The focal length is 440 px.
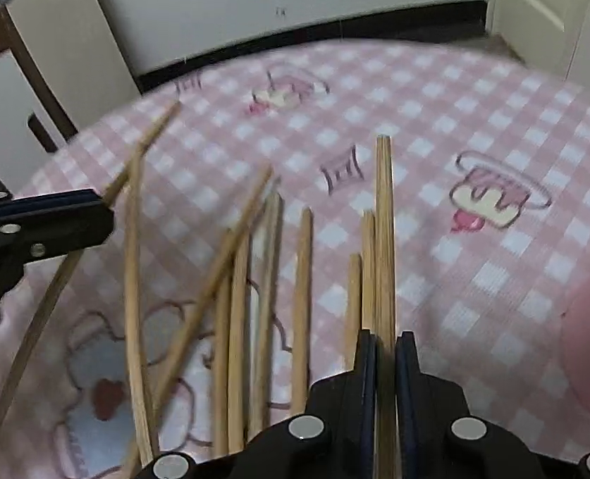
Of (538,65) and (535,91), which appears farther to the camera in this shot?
(538,65)

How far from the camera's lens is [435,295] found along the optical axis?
0.587 ft

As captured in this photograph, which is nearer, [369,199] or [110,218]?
[110,218]

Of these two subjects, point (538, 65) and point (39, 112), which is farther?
point (538, 65)

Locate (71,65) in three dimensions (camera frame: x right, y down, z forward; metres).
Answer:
(-0.605, -0.440, 0.969)

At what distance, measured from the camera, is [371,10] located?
1440 mm

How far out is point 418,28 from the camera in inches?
58.98

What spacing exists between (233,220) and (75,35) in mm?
1109

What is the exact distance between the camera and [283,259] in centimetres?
20.6

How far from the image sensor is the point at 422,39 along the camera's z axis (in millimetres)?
1466

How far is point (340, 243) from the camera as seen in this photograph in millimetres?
204

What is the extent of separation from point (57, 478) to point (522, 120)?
0.318 metres

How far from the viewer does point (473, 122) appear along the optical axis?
0.231 m

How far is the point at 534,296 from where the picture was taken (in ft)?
0.548

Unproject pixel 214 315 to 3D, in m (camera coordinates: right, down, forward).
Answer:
(-0.037, 0.034, 0.196)

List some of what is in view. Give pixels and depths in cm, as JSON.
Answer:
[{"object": "small cabinet", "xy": [60, 37], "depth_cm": 90.6}]

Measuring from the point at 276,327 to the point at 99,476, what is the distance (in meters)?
0.111

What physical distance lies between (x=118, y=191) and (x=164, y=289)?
0.180 ft
